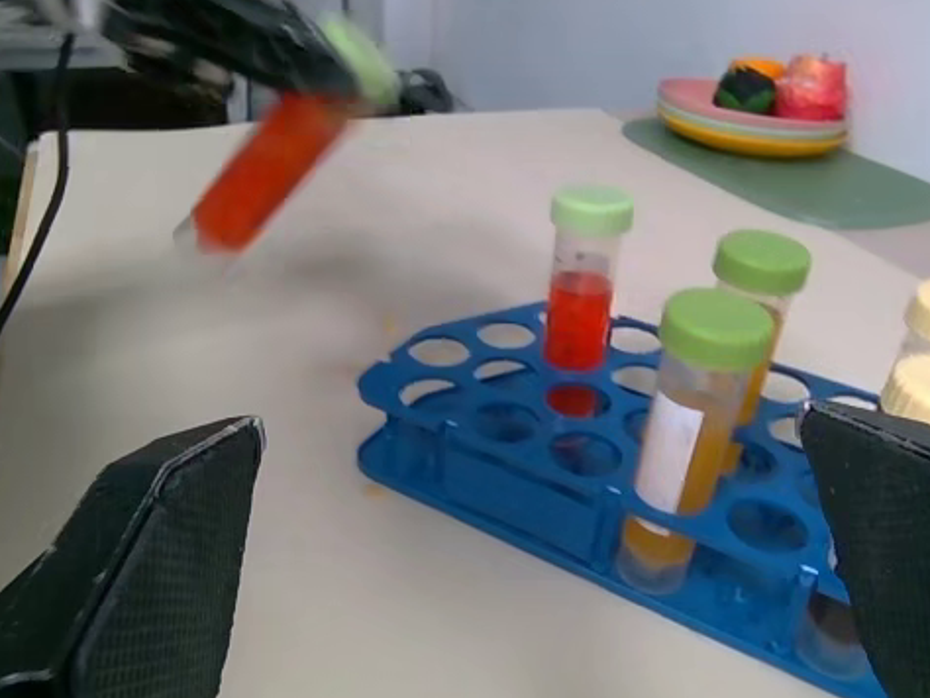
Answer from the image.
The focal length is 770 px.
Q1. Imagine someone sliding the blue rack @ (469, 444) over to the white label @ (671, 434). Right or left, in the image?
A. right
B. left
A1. A.

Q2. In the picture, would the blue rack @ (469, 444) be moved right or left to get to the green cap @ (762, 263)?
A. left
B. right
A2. B.

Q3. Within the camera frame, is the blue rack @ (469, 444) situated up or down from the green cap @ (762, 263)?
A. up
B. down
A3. B.

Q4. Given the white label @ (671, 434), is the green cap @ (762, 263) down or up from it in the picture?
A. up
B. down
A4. A.

